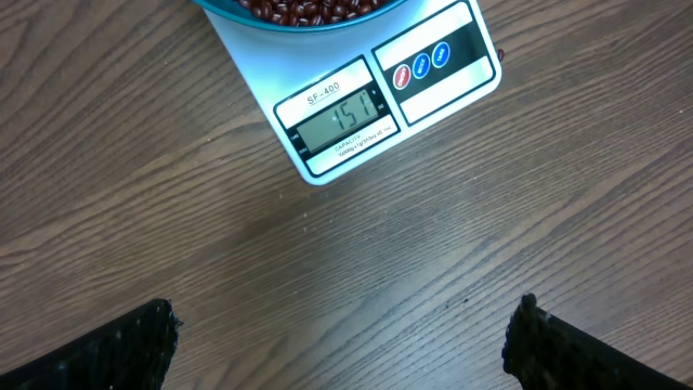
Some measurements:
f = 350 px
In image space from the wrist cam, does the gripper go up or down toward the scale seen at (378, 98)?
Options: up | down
up
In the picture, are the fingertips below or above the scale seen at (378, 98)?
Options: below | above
below
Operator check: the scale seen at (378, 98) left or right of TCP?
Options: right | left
right
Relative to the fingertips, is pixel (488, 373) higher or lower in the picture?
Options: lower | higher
lower
